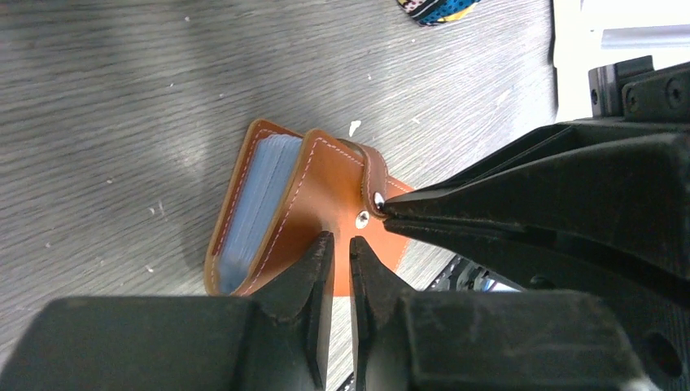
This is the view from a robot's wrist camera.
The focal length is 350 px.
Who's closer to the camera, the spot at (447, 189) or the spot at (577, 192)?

The spot at (577, 192).

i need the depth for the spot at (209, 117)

4.9 inches.

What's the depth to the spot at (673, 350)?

2.5 inches.

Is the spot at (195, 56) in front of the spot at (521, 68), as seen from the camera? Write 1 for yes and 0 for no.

1

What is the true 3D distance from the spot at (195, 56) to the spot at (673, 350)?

5.6 inches.

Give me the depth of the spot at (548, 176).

3.4 inches.

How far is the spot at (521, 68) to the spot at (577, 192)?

13.8 inches.

